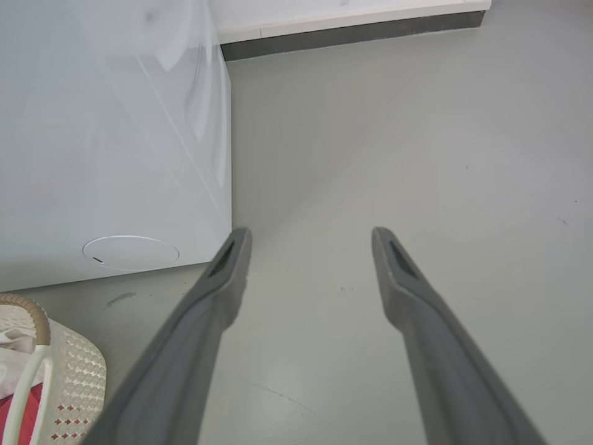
Camera distance of the dark skirting strip located at [344, 31]? Tell me briefly. It's 0.768 m away.
Camera distance of point [105, 360]? Tell me briefly. It's 0.423 m away.
Camera distance of point [113, 280]? Tell me briefly. It's 0.488 m away.
Camera distance of point [183, 199]? Tell me briefly. It's 0.328 m away.
Camera distance of point [480, 194]? Tell me briefly. It's 0.516 m away.
Camera distance of point [239, 353]? Tell me briefly. It's 0.422 m away.
How far from the camera would you say point [248, 332] is? Tell me briefly. Depth: 0.435 m.
How far is point [325, 327] from me, looking through this camera? Tell me briefly. It's roughly 0.428 m from the lens.
